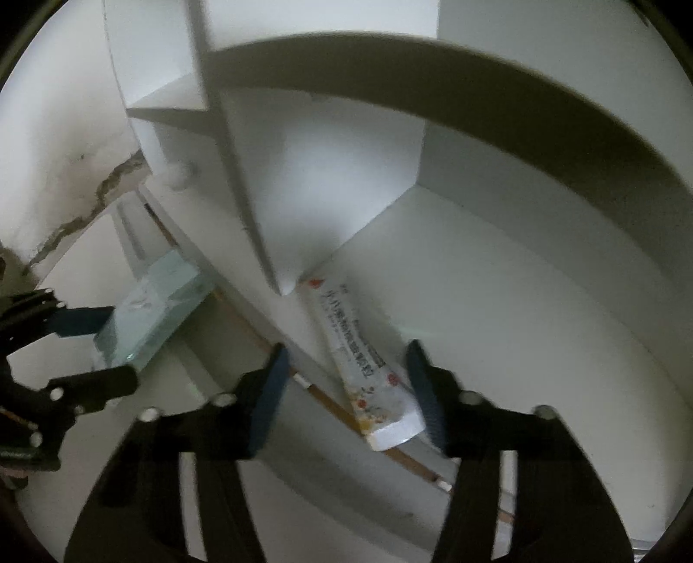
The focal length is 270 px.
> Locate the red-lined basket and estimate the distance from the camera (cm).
Not in the image
